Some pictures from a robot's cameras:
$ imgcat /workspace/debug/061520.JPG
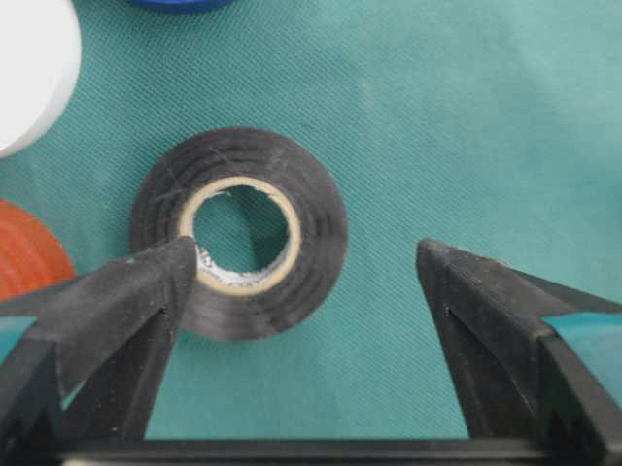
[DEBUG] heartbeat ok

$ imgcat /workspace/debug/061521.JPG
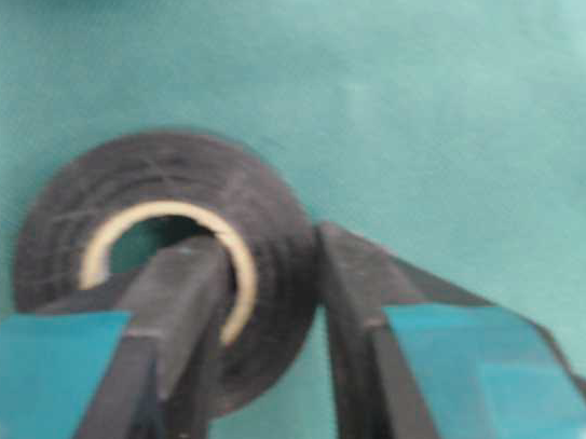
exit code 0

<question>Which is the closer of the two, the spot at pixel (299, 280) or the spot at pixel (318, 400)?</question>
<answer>spot at pixel (299, 280)</answer>
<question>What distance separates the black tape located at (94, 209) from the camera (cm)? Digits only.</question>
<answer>13.9</answer>
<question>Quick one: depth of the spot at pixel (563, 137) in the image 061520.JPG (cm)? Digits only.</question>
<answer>22.1</answer>
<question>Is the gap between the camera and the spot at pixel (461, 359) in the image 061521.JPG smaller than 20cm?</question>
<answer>yes</answer>
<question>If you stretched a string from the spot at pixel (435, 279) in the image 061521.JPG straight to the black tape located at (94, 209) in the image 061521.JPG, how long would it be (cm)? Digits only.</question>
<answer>6.9</answer>
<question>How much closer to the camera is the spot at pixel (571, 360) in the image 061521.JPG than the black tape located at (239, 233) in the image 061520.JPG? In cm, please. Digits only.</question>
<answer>3.0</answer>
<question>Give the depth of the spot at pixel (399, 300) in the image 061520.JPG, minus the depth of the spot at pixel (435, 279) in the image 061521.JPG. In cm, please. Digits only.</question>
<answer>10.2</answer>
